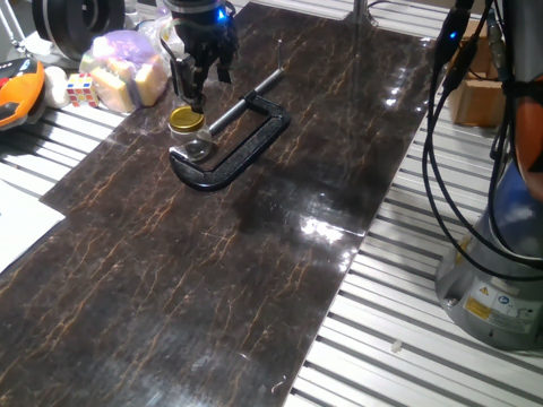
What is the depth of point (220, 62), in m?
0.835
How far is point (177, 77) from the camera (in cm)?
73.5
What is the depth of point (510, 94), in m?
0.509
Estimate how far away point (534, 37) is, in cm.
46.5
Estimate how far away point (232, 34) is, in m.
0.805
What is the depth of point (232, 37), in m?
0.809
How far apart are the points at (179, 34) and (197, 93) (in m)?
0.086
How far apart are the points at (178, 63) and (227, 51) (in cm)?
10.9
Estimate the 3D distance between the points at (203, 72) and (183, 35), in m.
0.060
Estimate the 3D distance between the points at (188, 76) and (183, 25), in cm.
6.8
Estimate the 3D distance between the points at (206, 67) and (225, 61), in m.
0.078
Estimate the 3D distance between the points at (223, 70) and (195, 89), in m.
0.101
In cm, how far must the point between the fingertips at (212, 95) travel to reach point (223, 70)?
4.7
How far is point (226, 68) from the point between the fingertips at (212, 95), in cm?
5.0
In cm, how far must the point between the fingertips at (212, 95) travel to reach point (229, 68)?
5.2
